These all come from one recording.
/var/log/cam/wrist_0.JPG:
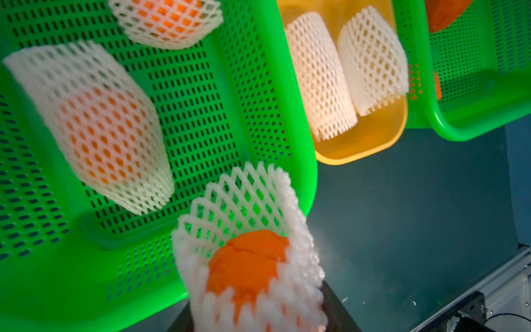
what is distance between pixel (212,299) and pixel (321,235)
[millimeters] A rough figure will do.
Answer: 252 mm
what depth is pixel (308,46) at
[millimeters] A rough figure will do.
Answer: 215 mm
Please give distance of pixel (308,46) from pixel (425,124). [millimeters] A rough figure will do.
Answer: 170 mm
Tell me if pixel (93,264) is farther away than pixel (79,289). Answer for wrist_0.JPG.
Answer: Yep
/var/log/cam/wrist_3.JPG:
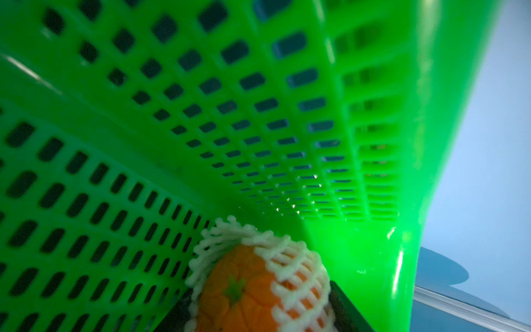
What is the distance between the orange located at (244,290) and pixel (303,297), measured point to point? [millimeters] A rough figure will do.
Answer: 22 mm
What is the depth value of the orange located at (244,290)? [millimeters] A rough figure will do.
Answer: 67 mm
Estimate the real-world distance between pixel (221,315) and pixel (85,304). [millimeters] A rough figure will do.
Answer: 51 mm
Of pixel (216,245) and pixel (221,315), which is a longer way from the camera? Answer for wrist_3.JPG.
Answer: Pixel (216,245)
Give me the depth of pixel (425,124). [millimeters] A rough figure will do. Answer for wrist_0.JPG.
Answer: 229 mm
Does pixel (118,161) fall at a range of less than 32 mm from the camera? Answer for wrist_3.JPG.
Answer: Nope
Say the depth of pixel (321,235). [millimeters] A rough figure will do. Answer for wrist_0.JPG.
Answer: 290 mm
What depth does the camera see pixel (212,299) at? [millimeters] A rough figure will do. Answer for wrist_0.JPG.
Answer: 66 mm
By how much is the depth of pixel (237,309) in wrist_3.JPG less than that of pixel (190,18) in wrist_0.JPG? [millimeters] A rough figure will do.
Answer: 103 mm
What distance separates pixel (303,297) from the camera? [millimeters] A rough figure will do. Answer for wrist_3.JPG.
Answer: 68 mm
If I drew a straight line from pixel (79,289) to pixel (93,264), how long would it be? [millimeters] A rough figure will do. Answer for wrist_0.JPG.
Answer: 29 mm
